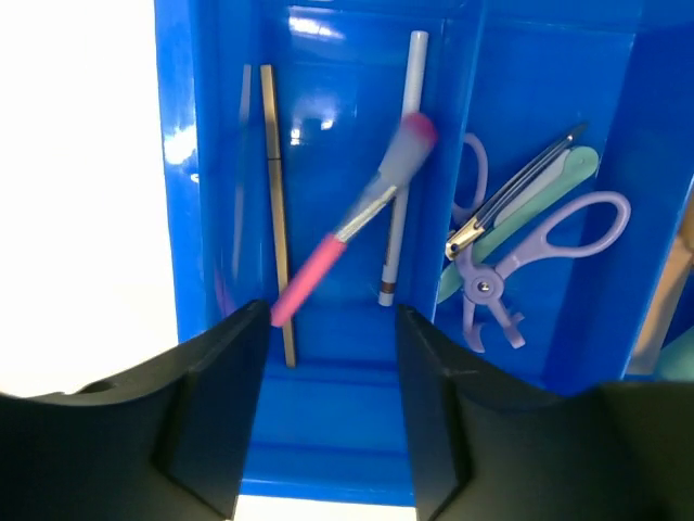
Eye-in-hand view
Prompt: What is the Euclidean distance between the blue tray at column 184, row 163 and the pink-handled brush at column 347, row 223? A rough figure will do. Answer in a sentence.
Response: The vector from the blue tray at column 184, row 163 to the pink-handled brush at column 347, row 223 has a length of 8 cm.

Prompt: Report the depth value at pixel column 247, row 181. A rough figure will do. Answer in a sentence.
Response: The camera sees pixel column 247, row 181 at a depth of 18 cm.

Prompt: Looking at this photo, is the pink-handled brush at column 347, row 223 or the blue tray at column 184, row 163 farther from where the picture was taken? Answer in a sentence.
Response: When the pink-handled brush at column 347, row 223 and the blue tray at column 184, row 163 are compared by camera distance, the farther is the pink-handled brush.

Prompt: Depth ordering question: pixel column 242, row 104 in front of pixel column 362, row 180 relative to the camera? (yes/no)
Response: yes

